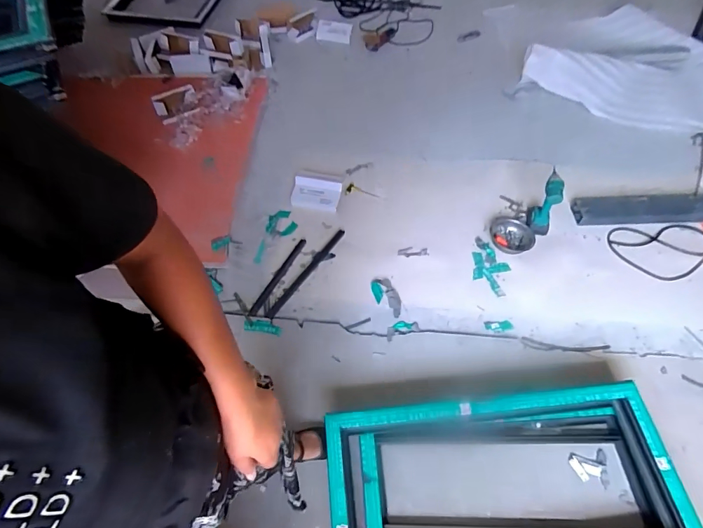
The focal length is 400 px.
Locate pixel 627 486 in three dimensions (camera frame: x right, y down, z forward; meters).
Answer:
(0.861, 0.693, 1.249)

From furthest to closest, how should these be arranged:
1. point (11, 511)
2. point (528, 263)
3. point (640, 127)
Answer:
1. point (640, 127)
2. point (528, 263)
3. point (11, 511)

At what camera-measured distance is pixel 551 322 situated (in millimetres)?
1543

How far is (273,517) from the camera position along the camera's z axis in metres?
1.202

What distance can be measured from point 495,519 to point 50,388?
1366mm

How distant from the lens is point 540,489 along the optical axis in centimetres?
125.7

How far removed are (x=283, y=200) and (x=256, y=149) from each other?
480mm

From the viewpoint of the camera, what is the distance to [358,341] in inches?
59.18

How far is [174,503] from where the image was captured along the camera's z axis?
1.217 feet

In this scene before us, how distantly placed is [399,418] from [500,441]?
0.364m

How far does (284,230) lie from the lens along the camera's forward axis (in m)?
1.733

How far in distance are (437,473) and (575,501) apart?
0.432 m

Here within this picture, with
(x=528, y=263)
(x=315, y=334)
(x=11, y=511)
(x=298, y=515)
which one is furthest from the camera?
(x=528, y=263)

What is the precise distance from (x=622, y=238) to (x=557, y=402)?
2.952 feet

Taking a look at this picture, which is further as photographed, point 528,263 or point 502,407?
point 528,263

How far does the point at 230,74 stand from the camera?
7.515 feet

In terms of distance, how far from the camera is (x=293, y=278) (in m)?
1.640

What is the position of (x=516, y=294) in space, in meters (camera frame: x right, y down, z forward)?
(0.662, 0.124, 1.603)

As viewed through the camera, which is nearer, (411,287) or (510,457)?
(510,457)

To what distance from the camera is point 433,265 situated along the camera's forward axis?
1.663 m

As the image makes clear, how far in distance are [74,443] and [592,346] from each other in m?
1.667

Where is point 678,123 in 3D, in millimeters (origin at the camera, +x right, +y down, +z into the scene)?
(1687, -727, 2066)

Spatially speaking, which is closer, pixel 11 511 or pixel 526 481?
pixel 11 511
